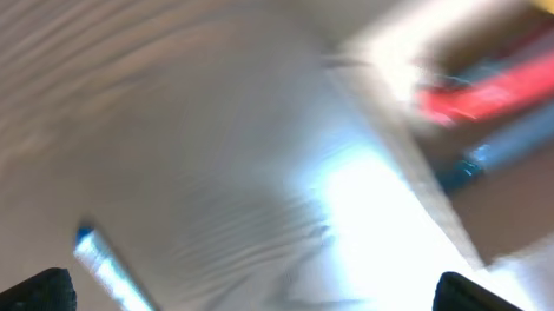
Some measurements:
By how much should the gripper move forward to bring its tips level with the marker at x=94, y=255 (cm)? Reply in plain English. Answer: About 18.8 cm along the axis.
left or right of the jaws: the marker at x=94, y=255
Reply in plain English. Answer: Should be left.
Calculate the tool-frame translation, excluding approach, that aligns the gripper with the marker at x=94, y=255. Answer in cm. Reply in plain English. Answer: It's 13.3 cm to the left and 15.0 cm down.
